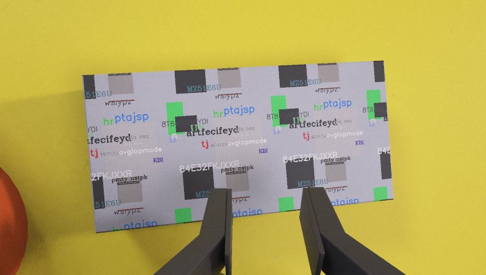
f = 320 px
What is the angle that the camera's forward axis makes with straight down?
around 8°

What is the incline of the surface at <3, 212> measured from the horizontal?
around 90°

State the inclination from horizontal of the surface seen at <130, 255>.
around 0°

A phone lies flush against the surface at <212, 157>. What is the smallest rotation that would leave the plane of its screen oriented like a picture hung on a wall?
around 90°

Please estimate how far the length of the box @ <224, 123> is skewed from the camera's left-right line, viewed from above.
around 4°

